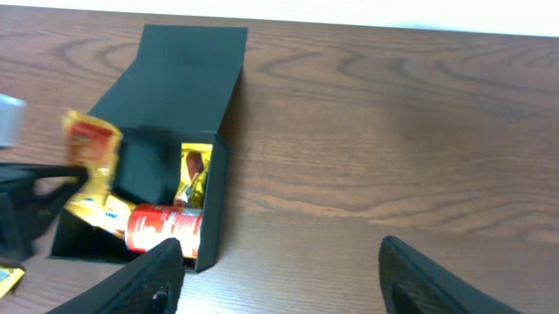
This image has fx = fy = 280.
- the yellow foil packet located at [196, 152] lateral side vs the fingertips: left
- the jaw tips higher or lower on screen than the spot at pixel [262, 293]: higher
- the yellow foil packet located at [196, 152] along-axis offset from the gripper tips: 33 centimeters
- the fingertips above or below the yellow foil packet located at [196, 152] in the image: below
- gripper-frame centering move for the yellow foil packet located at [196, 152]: 13 centimeters to the left; 11 centimeters down
